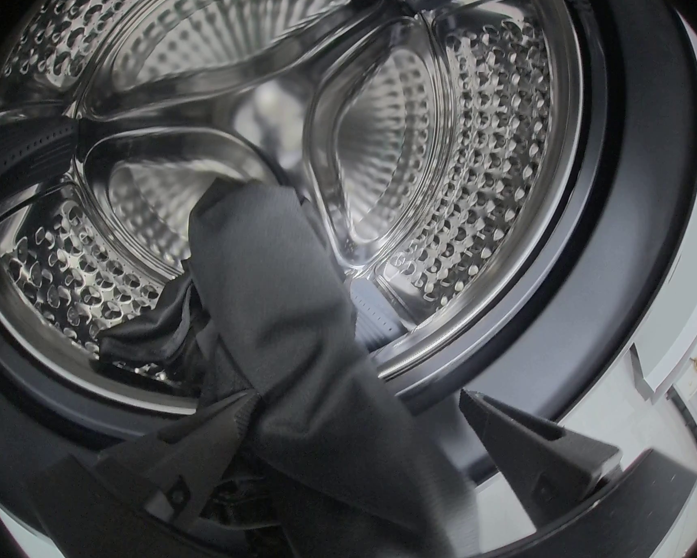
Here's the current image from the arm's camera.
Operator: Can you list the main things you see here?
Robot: Washing machine drum, dark fabric, two black gripper fingers
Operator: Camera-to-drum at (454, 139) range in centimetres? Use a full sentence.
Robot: The drum at (454, 139) lies at roughly 25.4 centimeters from the camera.
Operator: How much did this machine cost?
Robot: The photo can't tell me that
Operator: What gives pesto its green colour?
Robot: Fresh basil leaves
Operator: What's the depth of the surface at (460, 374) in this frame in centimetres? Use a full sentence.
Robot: The surface at (460, 374) has a depth from the camera of 10.1 centimeters.
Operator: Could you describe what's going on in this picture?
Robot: A gripper's two black fingers are in front of the open door of a front-loading laundry machine. Dark fabric hangs over the edge of the opening, with part of it inside the shiny perforated metal interior and part of it outside. A bit of the machine's white body shows at the right.
